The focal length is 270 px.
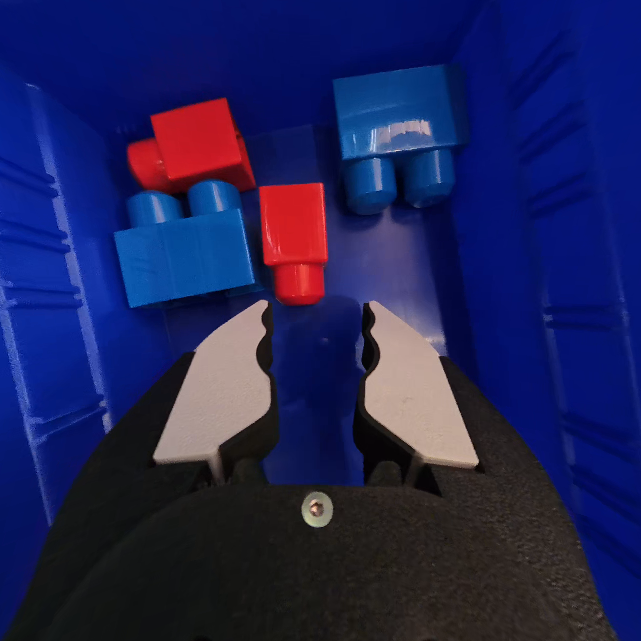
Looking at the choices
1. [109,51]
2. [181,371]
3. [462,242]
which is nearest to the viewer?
[181,371]

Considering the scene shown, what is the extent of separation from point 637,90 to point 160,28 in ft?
0.525

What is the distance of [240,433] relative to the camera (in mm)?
66

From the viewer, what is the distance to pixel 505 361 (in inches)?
5.72

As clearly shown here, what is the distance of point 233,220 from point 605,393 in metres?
0.169

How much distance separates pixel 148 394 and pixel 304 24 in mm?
153

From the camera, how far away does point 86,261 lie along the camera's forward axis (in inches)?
4.67

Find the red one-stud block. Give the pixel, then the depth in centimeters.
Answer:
[293,239], 12.9 centimeters

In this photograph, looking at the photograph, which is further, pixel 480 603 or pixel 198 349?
pixel 198 349

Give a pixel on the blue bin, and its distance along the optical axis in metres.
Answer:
[572,312], 0.106 metres

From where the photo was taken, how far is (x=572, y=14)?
0.087 meters

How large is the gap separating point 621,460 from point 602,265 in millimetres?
72

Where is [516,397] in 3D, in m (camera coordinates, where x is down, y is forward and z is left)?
(0.041, 0.142, -0.104)

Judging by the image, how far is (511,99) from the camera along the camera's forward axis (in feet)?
0.370

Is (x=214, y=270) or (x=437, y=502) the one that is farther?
(x=214, y=270)

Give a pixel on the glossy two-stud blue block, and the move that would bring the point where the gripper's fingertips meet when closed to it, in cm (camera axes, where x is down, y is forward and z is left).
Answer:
(399, 125), offset (-8.8, -1.3, -3.9)

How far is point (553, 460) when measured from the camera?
0.128 m

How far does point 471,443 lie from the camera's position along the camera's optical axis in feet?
0.215

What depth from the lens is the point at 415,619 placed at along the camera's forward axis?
3.8cm

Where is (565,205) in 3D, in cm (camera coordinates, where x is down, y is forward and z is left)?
(-4.3, 10.1, -9.2)
